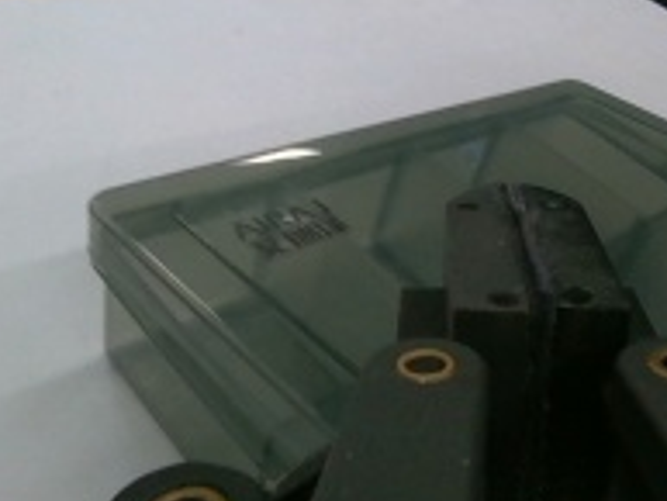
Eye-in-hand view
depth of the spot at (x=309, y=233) 187 mm
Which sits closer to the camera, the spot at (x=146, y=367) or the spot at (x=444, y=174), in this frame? the spot at (x=146, y=367)
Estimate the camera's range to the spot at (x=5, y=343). 194 mm
